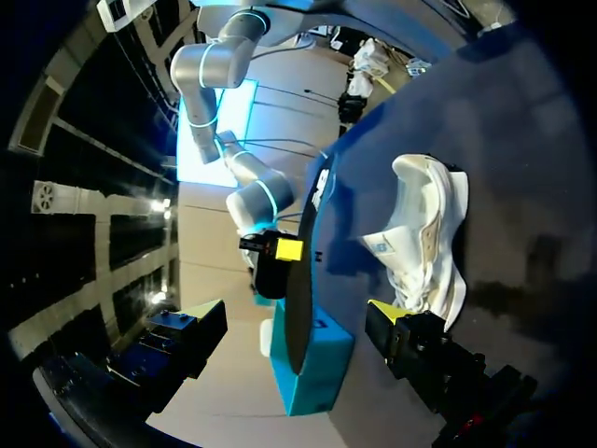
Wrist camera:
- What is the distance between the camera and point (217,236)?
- About 2.28 metres.
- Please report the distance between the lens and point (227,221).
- About 2.25 metres.
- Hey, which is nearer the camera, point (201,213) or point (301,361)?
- Point (301,361).
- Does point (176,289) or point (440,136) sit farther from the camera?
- Point (176,289).
